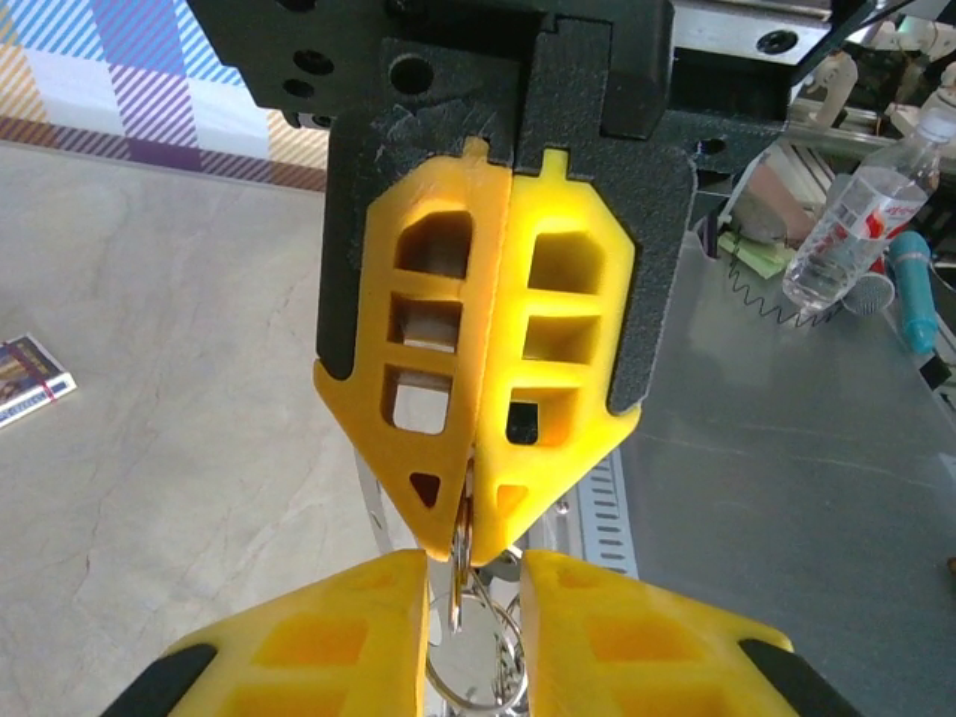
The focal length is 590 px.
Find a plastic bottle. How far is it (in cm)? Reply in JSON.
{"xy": [898, 178], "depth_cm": 57.8}
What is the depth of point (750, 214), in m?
0.739
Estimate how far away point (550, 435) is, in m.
0.094
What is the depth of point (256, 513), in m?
0.414
